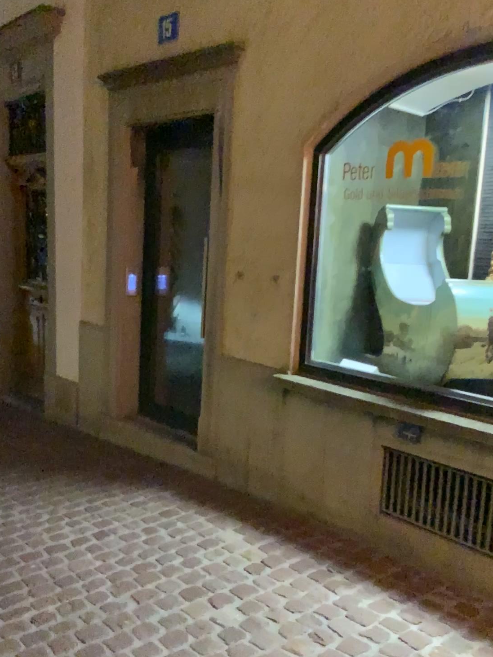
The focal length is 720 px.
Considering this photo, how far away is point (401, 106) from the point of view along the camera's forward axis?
3711 mm

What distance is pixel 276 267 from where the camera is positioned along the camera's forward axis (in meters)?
3.63

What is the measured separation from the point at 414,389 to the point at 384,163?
39.8 inches

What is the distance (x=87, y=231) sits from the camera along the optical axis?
16.2ft

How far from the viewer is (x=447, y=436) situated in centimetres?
292

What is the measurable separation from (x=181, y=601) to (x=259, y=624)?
33 cm

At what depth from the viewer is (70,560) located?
118 inches

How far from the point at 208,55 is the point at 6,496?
2.59 meters

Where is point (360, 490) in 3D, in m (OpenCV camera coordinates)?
(0.52, 0.74, 3.26)

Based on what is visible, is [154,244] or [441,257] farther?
[154,244]

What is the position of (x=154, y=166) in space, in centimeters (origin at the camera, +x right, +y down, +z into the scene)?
(-62, -110, 490)

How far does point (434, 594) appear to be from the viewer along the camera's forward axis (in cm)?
271

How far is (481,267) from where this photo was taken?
9.96 ft

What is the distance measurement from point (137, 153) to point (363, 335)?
6.59 feet

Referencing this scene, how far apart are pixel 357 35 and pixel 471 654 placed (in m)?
2.51

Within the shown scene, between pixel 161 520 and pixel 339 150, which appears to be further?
pixel 339 150

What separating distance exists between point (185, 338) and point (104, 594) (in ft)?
7.95

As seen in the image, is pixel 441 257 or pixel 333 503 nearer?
pixel 441 257

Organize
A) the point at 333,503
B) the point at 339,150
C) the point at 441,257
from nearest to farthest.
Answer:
the point at 441,257
the point at 333,503
the point at 339,150

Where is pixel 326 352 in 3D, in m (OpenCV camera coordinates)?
(0.42, 0.12, 3.79)

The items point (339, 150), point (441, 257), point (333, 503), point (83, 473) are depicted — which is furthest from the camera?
point (83, 473)

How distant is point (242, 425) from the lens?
386 cm

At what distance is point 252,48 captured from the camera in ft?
12.1
